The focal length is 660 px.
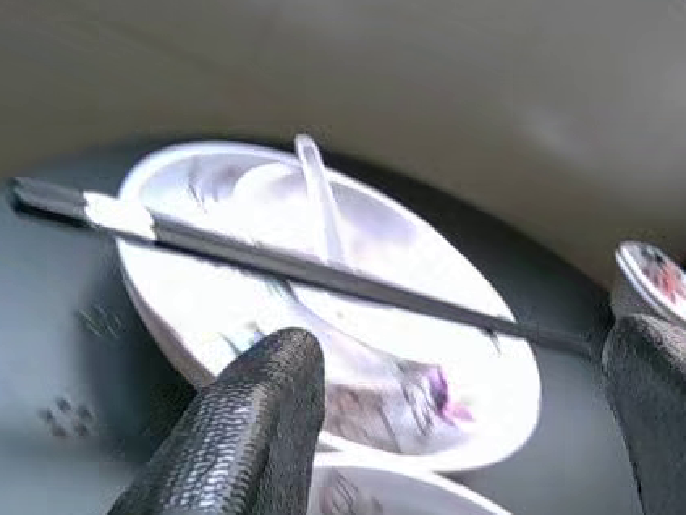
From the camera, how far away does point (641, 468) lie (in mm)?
86

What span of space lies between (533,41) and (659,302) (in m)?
0.238

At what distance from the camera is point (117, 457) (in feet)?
0.738

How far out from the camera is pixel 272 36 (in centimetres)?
50.9

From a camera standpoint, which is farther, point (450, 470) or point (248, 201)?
point (248, 201)

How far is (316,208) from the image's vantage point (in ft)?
1.090

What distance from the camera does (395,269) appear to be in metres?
0.366

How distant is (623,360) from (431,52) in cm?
47.5

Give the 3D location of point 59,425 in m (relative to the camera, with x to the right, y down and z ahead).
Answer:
(-0.094, 0.056, 0.225)

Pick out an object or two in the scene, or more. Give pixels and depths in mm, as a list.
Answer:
- plate (363, 308): 273 mm

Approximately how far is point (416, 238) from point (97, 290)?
0.551 ft

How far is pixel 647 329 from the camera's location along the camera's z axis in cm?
9.1

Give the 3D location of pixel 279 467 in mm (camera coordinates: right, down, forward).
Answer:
(-7, 23, 71)

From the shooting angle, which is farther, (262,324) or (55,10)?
(55,10)

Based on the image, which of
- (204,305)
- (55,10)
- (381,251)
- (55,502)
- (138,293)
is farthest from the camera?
(55,10)

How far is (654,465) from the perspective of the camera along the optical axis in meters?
0.080

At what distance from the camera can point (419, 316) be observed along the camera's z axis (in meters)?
0.284

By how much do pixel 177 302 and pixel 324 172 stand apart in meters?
0.103
